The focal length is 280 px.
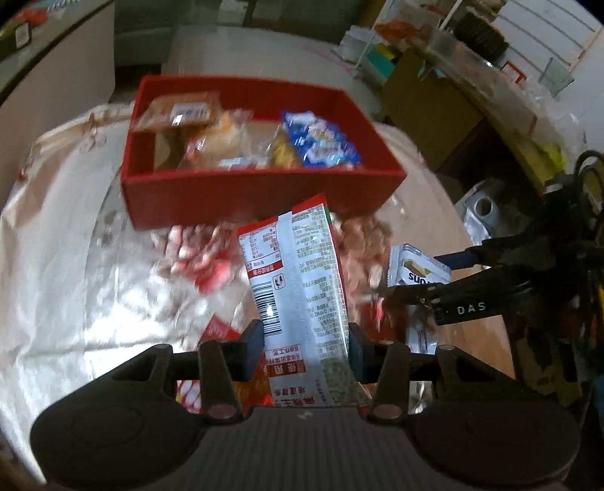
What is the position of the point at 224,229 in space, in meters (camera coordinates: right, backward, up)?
(-0.077, -0.263, 0.032)

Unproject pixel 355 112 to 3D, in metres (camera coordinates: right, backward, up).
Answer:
(0.070, -0.343, 0.205)

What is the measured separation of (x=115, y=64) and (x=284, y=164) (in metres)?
0.77

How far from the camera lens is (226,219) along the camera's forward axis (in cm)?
26.3

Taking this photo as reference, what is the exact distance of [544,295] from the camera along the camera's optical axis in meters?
0.15

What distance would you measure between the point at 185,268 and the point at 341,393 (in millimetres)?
170

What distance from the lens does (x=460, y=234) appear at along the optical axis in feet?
1.31

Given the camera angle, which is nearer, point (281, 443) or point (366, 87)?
point (281, 443)

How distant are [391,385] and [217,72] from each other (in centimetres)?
119.7

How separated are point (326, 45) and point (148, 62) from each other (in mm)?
1310

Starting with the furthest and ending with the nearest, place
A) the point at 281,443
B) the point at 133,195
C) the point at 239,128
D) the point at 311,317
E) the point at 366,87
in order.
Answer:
the point at 366,87 > the point at 239,128 > the point at 133,195 > the point at 311,317 > the point at 281,443

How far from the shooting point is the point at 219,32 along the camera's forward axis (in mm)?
1138

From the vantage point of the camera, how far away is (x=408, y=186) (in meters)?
0.40

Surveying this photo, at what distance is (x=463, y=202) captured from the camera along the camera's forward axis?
59.6cm

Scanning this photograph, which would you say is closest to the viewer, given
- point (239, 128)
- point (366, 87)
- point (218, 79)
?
point (239, 128)

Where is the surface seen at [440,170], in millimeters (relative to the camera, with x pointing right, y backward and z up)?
(399, -722, 269)

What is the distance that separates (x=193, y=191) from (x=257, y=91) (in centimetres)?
20.3

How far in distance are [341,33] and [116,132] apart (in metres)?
1.88

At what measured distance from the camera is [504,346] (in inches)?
12.89

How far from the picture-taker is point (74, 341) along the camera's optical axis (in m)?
0.17

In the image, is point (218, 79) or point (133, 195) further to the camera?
point (218, 79)

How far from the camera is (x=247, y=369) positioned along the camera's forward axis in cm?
10.3
